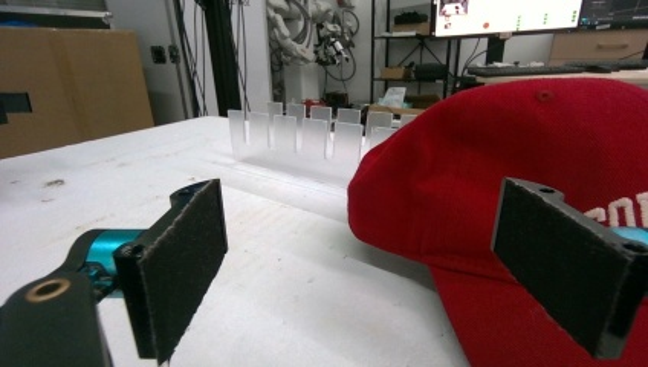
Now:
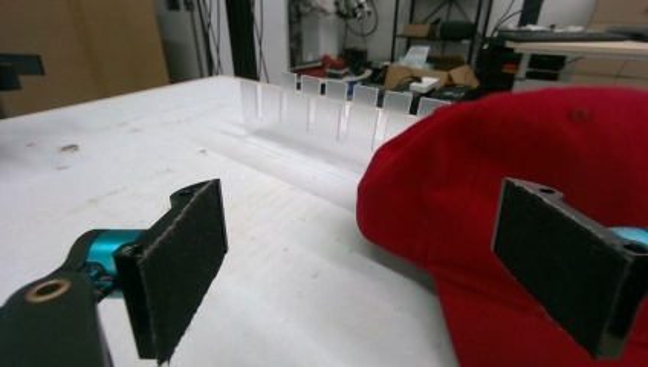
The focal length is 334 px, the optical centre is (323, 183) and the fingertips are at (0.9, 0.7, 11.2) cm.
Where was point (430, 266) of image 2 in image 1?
[424, 257]
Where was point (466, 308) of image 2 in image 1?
[464, 292]
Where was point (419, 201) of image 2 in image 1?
[408, 193]
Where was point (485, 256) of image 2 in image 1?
[477, 240]
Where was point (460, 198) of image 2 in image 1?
[447, 186]
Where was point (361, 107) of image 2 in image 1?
[346, 124]
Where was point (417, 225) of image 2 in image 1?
[408, 218]
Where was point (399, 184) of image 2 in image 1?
[388, 179]
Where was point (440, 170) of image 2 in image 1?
[426, 162]
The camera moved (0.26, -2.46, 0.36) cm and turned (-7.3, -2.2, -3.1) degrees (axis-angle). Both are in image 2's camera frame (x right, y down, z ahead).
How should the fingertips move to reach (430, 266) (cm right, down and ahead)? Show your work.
Same point in image 1: (424, 257)
Lens distortion: small
With the camera's turn undone = (424, 257) rotated by (7.3, 2.2, 3.1) degrees = (433, 220)
Disparity in y = 220 − 266 = -46 px
Pixels from centre = 220 − 183 = 37 px
Depth = (focal length × move down − pixels from centre × move ahead) / disparity = (334 × (-2.46) − 37 × 0.36) / (-46) = (-821.64 − 13.32) / (-46) = -834.96 / (-46) = 18.2 cm
Right of the camera = (x − centre x) × depth / focal length = (430 − 323) × 18.2 / 334 = 5.8 cm
Down from the camera = (y − centre y) × depth / focal length = (266 − 183) × 18.2 / 334 = 4.5 cm
Offset = (right, down, depth) − fingertips = (5.8, 4.5, 18.2) − (0.9, 0.7, 11.2) = (4.9, 3.8, 7.0) cm
Between the fingers? no
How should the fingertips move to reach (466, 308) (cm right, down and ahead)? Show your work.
Same point in image 1: (464, 292)
Lens distortion: small
With the camera's turn undone = (464, 292) rotated by (7.3, 2.2, 3.1) degrees = (469, 256)
Disparity in y = 256 − 308 = -52 px
Pixels from centre = 256 − 183 = 73 px
Depth = (focal length × move down − pixels from centre × move ahead) / disparity = (334 × (-2.46) − 73 × 0.36) / (-52) = (-821.64 − 26.28) / (-52) = -847.92 / (-52) = 16.3 cm
Right of the camera ≈ 7.1 cm
Down from the camera ≈ 6.2 cm
Offset = (right, down, depth) − fingertips = (7.1, 6.2, 16.3) − (0.9, 0.7, 11.2) = (6.2, 5.5, 5.1) cm
Between the fingers? no
